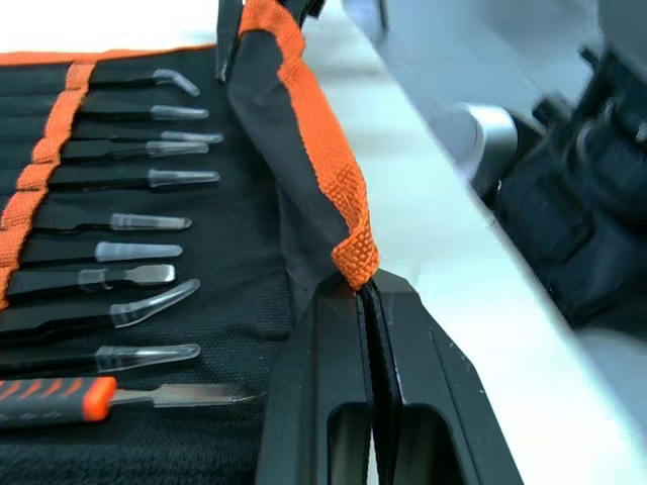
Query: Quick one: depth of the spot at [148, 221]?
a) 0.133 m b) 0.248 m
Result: a
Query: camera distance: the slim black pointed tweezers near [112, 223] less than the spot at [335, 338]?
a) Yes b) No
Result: b
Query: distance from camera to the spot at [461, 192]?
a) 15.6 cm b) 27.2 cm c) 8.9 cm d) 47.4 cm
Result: a
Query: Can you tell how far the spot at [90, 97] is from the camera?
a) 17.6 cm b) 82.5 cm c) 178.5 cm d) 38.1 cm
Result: a
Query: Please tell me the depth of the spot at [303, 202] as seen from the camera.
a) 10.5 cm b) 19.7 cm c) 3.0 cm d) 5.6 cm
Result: a
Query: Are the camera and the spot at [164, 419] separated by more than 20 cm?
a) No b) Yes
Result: a
